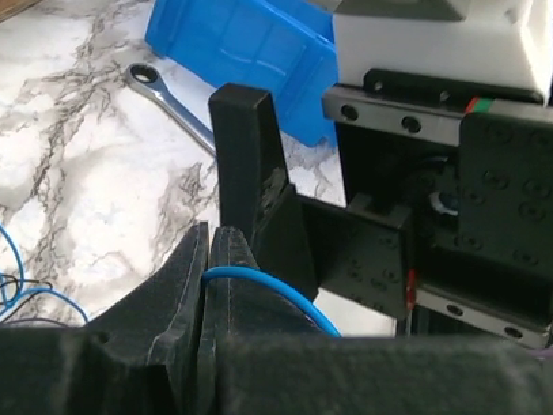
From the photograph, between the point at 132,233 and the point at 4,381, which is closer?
the point at 4,381

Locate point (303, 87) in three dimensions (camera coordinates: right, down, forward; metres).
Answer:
(0.025, -0.112, 0.497)

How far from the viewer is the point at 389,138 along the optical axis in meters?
0.175

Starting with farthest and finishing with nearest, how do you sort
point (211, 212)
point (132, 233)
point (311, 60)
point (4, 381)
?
point (311, 60)
point (211, 212)
point (132, 233)
point (4, 381)

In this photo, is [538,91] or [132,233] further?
[132,233]

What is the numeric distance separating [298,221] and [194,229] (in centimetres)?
6.4

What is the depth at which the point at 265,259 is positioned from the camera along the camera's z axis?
0.182 m

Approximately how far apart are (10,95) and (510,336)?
15.72 inches

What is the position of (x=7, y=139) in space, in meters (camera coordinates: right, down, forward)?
(-0.207, -0.052, 0.392)

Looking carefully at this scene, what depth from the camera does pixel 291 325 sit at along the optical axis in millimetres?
81

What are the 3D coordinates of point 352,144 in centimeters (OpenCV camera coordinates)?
(2.6, -2.2, 18.4)

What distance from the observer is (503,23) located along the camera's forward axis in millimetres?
128

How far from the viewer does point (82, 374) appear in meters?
0.033

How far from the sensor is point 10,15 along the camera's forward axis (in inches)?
18.40

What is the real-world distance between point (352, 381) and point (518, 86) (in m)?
0.127

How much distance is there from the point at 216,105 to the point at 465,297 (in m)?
0.110

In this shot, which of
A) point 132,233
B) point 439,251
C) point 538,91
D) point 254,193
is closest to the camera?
point 538,91

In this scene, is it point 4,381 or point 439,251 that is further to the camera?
point 439,251

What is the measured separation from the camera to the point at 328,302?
0.438 m

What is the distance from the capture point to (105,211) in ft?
1.294

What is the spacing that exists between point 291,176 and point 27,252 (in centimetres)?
25.1

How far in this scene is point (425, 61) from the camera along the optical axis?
0.487 feet

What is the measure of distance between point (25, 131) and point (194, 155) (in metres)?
0.143
